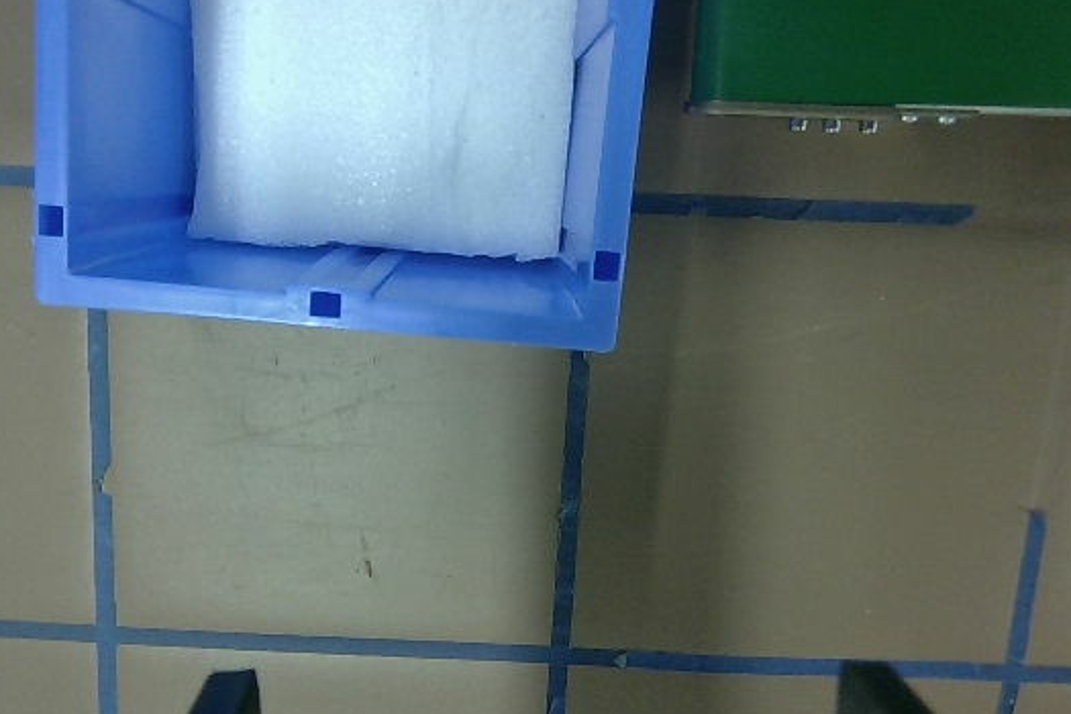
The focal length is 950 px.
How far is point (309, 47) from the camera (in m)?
0.407
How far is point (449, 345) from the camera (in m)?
0.465
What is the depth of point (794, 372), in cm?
46.6
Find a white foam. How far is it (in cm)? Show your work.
Location: (384, 3)
Opposite edges: (194, 41), (571, 59)
Span in the image = √((571 − 194)² + (59 − 41)²) = 377 px
Actual span ≈ 16.2 cm
Depth = focal length × actual span / span in the image = 950 × 16.2 / 377 = 40.8 cm
